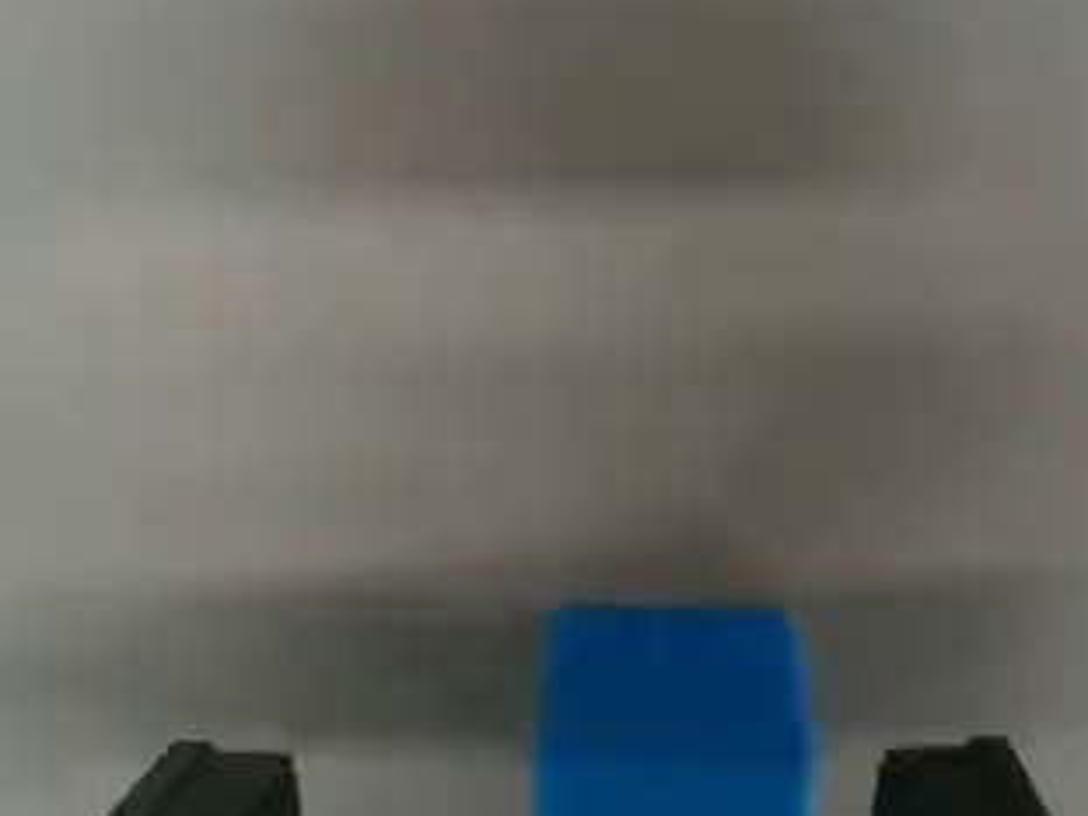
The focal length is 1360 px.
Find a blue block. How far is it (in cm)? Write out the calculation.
Location: (676, 730)
Endpoints: (535, 787), (808, 793)
Apparent size = sqrt((808 - 535)^2 + (793 - 787)^2) = 273 px
Actual size: about 3.3 cm
Distance from the camera = focal length * actual size / apparent size = 1360 * 3.3 / 273 = 16.4 cm
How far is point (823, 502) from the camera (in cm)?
19.2
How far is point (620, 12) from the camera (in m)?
0.167
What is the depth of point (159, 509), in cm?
19.1
